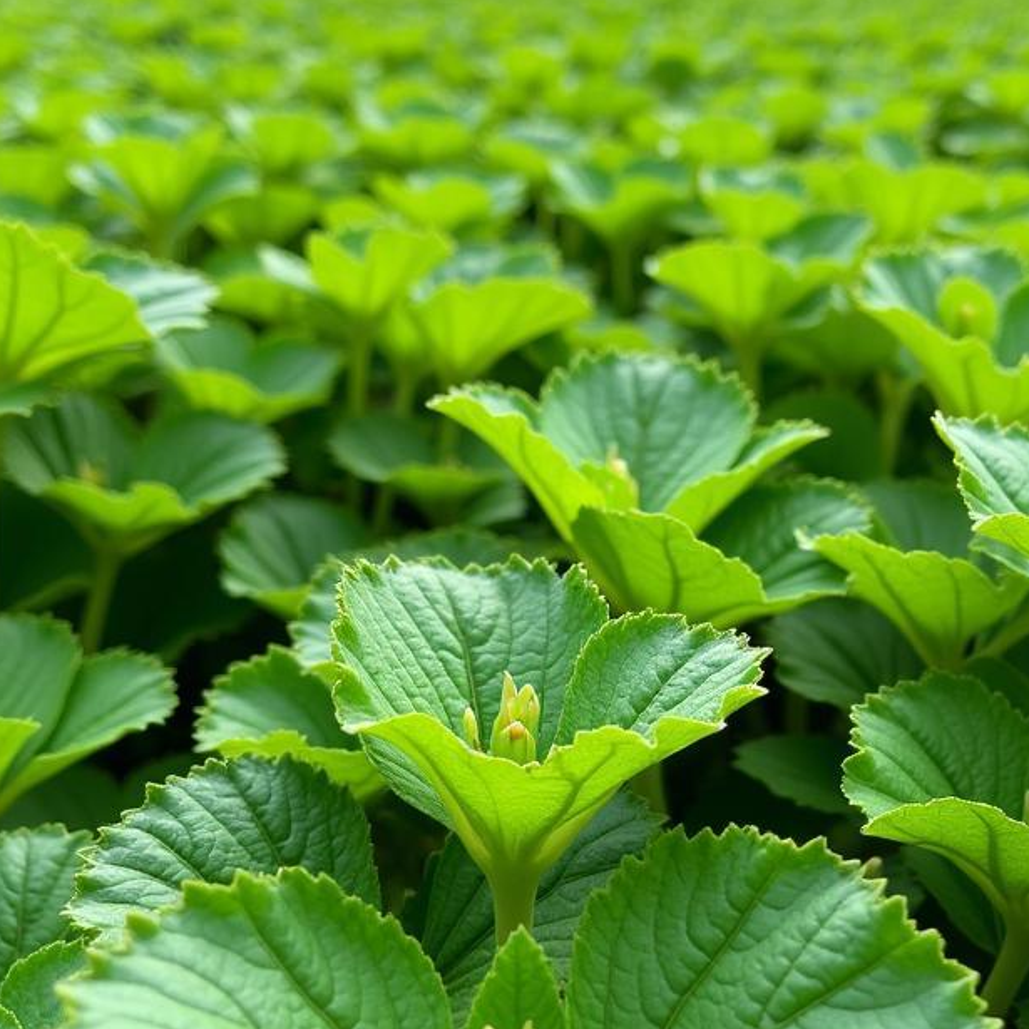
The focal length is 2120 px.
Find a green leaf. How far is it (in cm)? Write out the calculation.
Position in the image: (541, 651)
Edge pixels: (337, 676), (753, 696)
Span in the image = sqrt((753 - 337)^2 + (696 - 676)^2) = 416 px
Actual span: about 7.5 cm
Distance = focal length * actual span / span in the image = 2120 * 7.5 / 416 = 38.2 cm
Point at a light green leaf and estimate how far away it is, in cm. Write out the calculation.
Position in the image: (629, 435)
Edge pixels: (430, 405), (820, 435)
Span in the image = sqrt((820 - 430)^2 + (435 - 405)^2) = 391 px
Actual span: about 9.0 cm
Distance = focal length * actual span / span in the image = 2120 * 9.0 / 391 = 48.8 cm
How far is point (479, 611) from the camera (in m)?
0.41
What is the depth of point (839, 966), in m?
0.34
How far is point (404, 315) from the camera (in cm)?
56.8
